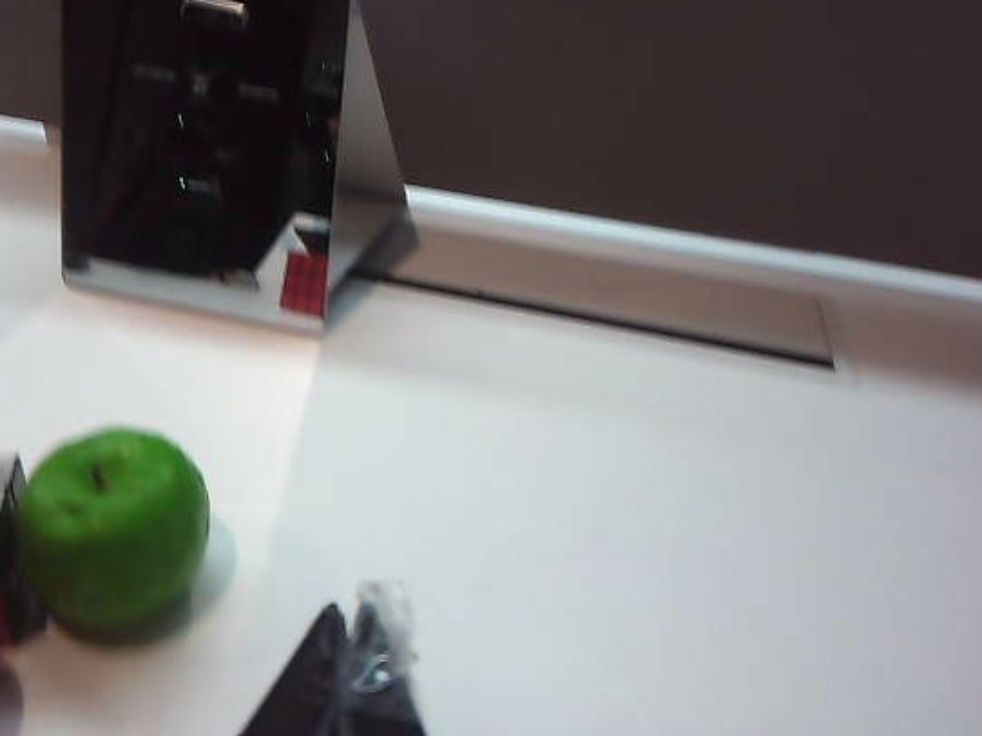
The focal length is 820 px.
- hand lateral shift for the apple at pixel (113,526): left: 4.8 inches
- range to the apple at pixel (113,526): 13.0 inches
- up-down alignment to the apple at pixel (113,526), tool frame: down: 6.6 inches
